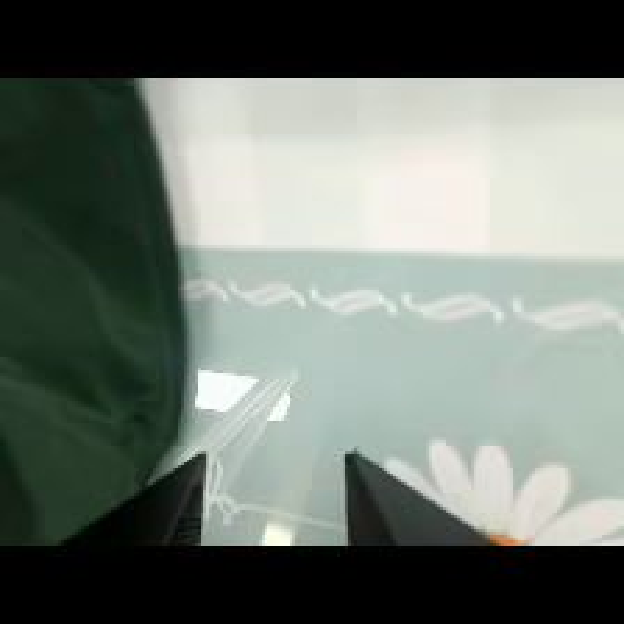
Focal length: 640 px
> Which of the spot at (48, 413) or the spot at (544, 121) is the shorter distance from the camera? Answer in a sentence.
The spot at (544, 121) is closer.
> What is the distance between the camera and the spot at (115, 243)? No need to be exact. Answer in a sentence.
The camera is 27 cm from the spot at (115, 243).
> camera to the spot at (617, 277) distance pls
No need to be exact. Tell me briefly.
Maybe 19 cm.
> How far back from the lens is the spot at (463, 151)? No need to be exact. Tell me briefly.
19 cm, roughly.
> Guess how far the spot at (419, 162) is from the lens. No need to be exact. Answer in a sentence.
That's 20 cm.
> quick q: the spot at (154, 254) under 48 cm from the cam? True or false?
True.
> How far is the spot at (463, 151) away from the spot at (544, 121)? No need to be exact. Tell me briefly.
About 2 cm.
